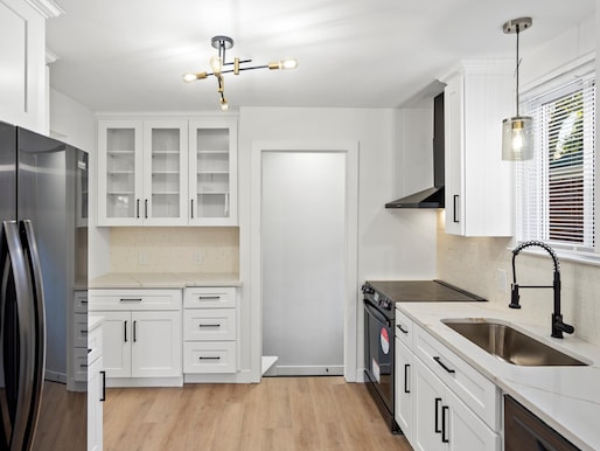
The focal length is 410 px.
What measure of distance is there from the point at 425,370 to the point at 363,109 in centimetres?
228

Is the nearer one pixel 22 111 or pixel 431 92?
pixel 22 111

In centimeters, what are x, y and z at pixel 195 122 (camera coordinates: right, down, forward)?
(-98, -97, 376)

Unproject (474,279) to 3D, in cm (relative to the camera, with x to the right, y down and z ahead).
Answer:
(126, 39, 306)

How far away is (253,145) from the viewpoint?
3.59 m

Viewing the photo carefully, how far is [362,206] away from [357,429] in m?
1.76

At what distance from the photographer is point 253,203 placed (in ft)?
11.8

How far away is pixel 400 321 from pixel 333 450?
2.98 feet

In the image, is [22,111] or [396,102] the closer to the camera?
[22,111]

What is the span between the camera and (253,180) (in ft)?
11.8

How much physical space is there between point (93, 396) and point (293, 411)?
1.47 metres

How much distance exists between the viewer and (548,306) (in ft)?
7.51

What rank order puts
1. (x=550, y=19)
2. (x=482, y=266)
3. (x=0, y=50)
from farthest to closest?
(x=482, y=266), (x=550, y=19), (x=0, y=50)

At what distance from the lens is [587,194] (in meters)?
2.10

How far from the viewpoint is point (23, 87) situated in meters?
1.53

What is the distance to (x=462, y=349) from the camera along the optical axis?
1.80m

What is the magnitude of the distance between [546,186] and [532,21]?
90 cm

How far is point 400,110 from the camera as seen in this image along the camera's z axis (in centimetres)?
368

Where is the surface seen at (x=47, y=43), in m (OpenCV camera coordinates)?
(-1.39, -1.00, 2.17)

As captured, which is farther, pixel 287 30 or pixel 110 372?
pixel 110 372

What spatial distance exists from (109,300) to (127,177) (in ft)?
3.79

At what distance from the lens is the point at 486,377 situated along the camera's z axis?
1.60 meters

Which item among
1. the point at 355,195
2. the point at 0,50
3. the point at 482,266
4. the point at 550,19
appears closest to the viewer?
the point at 0,50
